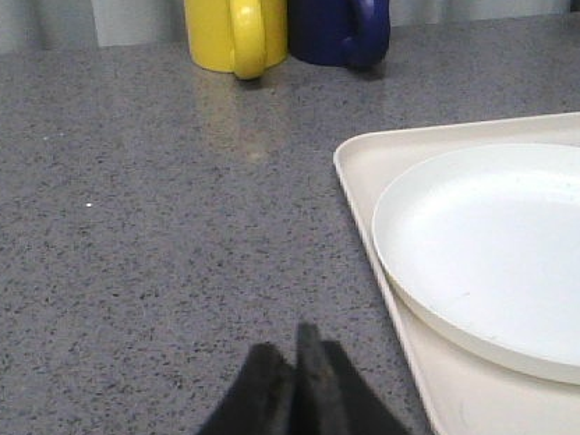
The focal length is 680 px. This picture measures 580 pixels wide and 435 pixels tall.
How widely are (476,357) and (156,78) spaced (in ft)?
1.261

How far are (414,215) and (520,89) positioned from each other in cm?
20.7

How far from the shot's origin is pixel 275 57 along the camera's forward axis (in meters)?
0.589

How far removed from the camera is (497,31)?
0.644 m

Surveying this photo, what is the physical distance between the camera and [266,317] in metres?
0.326

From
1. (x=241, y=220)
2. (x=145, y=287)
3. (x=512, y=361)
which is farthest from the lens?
(x=241, y=220)

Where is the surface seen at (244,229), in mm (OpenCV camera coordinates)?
(-26, 7, 389)

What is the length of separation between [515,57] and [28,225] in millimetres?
415

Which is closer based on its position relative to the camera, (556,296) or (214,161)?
(556,296)

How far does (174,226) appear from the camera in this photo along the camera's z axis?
39.2 centimetres

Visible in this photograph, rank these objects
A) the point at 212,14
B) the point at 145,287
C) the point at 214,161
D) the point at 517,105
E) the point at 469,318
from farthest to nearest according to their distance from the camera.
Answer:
the point at 212,14 → the point at 517,105 → the point at 214,161 → the point at 145,287 → the point at 469,318

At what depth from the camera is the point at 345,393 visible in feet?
0.295

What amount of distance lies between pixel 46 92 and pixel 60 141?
0.304 ft

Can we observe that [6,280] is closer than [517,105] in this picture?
Yes

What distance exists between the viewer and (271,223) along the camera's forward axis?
1.286 feet

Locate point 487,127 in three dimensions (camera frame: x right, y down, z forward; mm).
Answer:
(132, -60, 460)

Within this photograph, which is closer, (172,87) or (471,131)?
(471,131)

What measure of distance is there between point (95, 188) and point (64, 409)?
0.179 metres

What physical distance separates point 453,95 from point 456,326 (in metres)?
0.279

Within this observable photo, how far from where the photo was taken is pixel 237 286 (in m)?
0.346

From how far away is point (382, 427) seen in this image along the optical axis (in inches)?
3.18

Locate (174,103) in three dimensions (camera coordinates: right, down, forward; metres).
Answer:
(-0.089, -0.088, 0.535)

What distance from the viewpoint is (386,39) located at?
0.536 m
